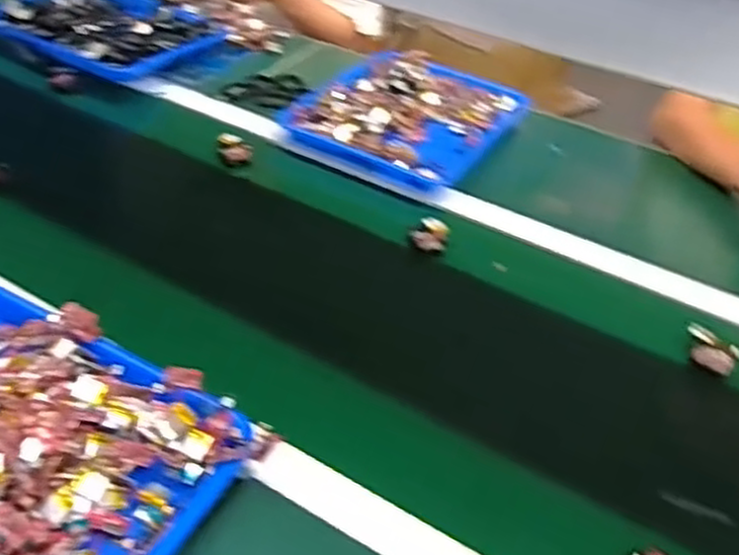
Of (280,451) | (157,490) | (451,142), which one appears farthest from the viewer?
(451,142)

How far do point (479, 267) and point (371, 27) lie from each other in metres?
0.68

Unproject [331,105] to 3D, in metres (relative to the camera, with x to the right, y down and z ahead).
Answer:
(-0.053, -0.226, 0.965)

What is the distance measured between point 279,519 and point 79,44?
0.76 m

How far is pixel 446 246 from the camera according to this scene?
2.657 ft

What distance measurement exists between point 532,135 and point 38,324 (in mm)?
747

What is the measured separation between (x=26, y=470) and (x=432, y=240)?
1.563ft

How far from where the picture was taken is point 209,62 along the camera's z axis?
1.06 meters

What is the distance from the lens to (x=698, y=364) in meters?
0.74

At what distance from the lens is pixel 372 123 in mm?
962

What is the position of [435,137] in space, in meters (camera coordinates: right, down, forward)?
(0.082, -0.183, 0.980)

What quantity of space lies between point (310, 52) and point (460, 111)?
0.26 metres

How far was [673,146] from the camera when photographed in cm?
103.9

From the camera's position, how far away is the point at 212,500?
20.00 inches

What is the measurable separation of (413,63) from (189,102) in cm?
33.4

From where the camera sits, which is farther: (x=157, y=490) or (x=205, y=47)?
(x=205, y=47)

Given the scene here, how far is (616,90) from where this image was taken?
246.2cm

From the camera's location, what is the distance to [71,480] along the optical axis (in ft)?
1.63

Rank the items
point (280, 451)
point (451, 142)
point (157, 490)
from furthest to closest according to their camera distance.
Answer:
point (451, 142)
point (280, 451)
point (157, 490)

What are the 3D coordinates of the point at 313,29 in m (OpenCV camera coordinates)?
(-0.100, -0.429, 1.269)

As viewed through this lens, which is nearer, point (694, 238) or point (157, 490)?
point (157, 490)

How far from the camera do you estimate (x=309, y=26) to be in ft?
4.15
